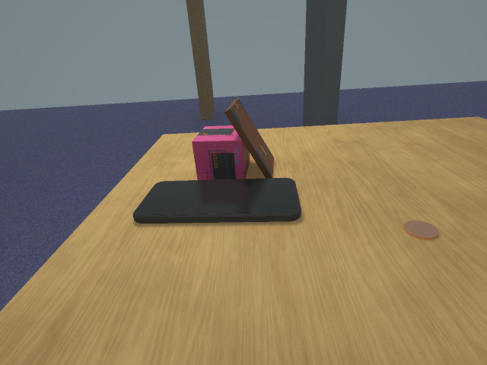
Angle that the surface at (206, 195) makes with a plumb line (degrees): 90
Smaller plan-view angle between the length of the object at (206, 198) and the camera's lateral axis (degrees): 4
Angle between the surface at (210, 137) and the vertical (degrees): 90
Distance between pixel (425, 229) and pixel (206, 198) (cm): 17.4
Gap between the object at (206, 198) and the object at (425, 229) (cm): 7.6
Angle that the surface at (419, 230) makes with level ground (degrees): 0
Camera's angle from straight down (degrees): 64
